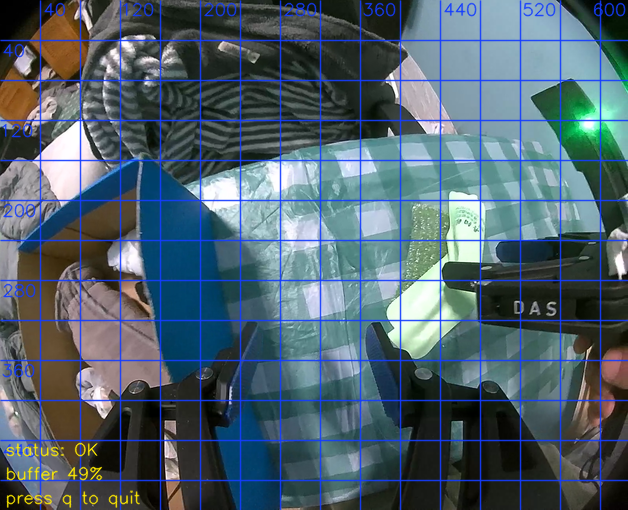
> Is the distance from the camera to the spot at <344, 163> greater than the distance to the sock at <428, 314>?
yes
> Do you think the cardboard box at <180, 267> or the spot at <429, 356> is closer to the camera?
the cardboard box at <180, 267>
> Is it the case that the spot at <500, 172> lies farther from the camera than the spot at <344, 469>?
yes
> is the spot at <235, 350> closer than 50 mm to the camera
no
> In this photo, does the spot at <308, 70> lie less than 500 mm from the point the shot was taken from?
yes
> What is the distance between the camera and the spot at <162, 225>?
roughly 118 mm
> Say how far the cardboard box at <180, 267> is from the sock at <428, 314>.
roughly 187 mm
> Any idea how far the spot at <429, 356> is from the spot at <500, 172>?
roughly 245 mm
